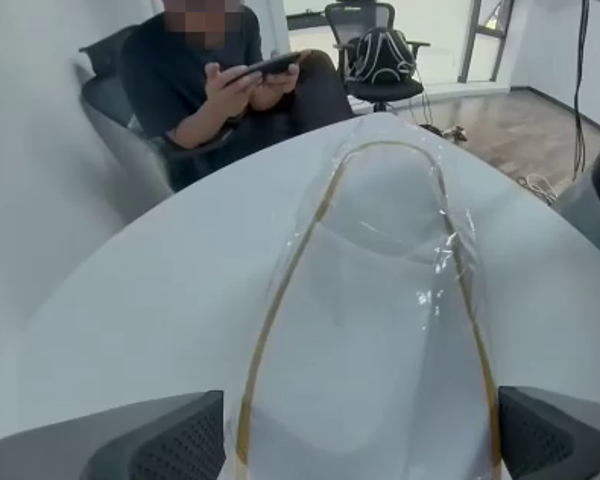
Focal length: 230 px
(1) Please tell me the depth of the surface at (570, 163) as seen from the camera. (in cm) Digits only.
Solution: 107.6
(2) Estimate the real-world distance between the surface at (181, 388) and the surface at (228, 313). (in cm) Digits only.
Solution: 5.8
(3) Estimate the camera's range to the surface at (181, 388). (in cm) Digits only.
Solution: 12.8
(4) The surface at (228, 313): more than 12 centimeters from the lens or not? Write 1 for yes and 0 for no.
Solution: 1
